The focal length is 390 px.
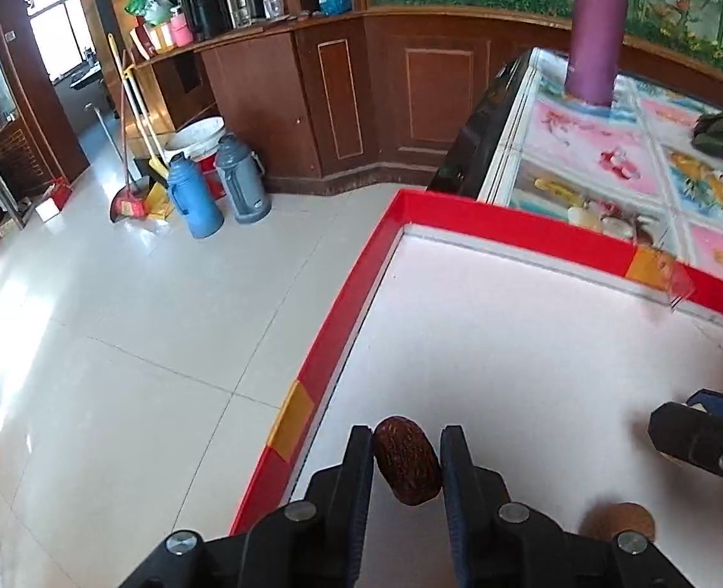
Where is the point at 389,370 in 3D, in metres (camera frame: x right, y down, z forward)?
(0.011, 0.031, 0.158)

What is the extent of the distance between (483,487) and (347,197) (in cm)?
153.7

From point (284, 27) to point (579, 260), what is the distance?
129.3 cm

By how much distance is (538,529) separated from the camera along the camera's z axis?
6.3 cm

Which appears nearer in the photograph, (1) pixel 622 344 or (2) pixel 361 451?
(2) pixel 361 451

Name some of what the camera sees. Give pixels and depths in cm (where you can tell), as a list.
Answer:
- red-edged white tray [508,226]: 18.6 cm
- brown round fruit [619,522]: 8.8 cm
- tiled floor [122,367]: 116.2 cm
- dark red-brown wrinkled fruit [408,477]: 10.4 cm
- purple flask [596,18]

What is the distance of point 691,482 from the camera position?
106mm

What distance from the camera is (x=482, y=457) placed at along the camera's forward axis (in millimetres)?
130

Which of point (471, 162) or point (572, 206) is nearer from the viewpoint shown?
point (572, 206)

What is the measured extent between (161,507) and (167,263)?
974mm

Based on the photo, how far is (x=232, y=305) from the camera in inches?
49.48

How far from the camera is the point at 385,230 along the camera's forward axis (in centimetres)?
18.3

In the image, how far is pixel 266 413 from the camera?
0.985m

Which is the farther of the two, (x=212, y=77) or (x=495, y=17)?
(x=212, y=77)

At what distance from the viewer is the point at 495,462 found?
0.421 feet

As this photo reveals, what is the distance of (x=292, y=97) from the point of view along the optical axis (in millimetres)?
1261

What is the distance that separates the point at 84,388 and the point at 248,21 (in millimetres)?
1468

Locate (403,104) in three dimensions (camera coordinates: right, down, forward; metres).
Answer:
(0.135, -0.700, 1.315)
